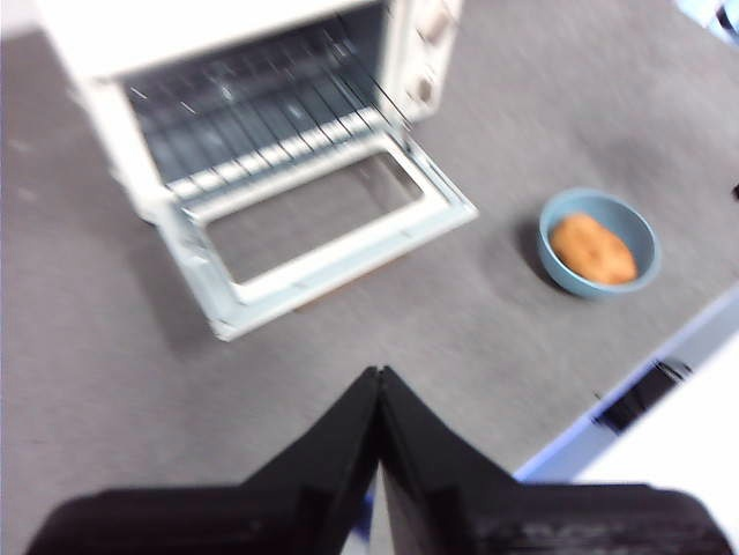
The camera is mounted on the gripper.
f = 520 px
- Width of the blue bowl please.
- 12.5 centimeters
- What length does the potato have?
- 8.9 centimeters
